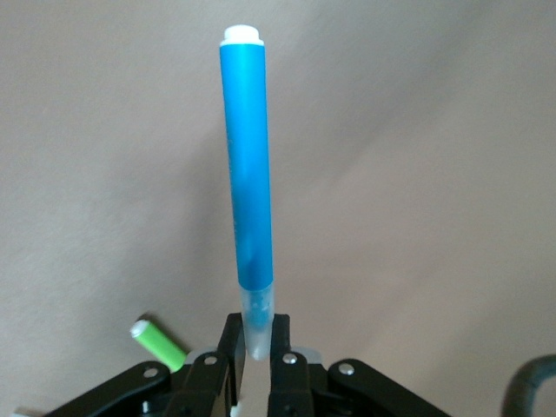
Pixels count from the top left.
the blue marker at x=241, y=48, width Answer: About 1.4 centimeters.
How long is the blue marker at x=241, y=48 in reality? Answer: About 13.3 centimeters.
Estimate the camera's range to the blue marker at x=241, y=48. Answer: About 10.3 centimeters.
